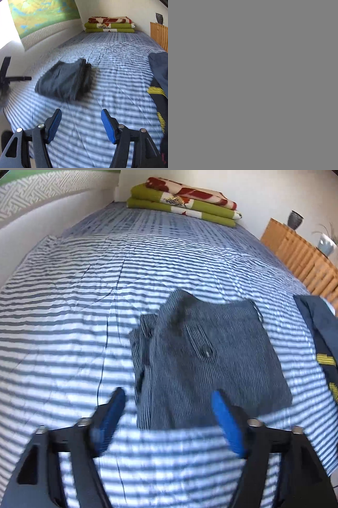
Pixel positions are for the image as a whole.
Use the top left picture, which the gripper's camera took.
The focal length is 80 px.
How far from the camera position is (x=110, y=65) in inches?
14.53

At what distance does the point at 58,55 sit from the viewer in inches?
25.73

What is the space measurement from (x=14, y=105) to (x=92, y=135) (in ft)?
1.653

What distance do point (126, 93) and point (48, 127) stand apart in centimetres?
25.3

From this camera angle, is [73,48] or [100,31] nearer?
[73,48]

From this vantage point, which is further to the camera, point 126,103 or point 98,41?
point 98,41

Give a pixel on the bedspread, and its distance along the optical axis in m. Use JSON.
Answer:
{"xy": [116, 80], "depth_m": 0.294}

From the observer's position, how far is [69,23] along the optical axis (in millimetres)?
1079

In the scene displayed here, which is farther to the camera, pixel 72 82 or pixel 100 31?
pixel 100 31

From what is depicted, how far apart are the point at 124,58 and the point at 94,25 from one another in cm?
109.7

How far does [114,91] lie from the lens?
0.263 metres

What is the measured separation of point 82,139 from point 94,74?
26.6 centimetres

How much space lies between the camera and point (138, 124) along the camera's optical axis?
16.1cm

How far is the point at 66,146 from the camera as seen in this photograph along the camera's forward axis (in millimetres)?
169

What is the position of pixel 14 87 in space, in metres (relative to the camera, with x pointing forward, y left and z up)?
(0.516, 0.621, -0.025)

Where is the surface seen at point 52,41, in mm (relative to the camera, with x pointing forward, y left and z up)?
(902, 411, 588)

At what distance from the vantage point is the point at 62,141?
0.181 meters

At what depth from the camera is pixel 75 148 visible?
0.531 ft
